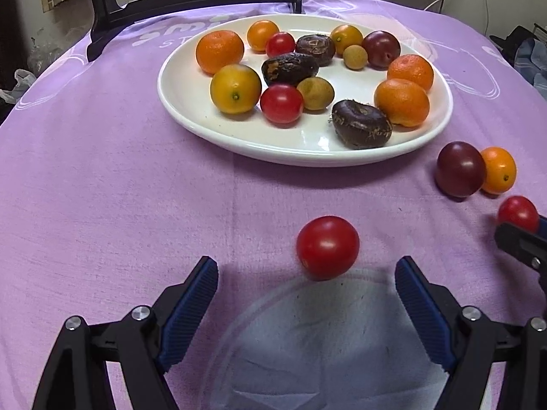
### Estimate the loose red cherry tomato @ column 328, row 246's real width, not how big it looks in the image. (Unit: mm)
30 mm.

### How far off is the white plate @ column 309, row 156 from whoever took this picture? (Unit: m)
0.130 m.

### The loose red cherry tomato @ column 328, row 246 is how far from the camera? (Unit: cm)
11.7 cm.

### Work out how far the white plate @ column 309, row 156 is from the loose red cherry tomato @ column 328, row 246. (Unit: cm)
4.5 cm.

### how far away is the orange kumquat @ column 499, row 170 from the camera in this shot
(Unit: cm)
15.4 cm.

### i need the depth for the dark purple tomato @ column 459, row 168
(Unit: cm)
14.7 cm.

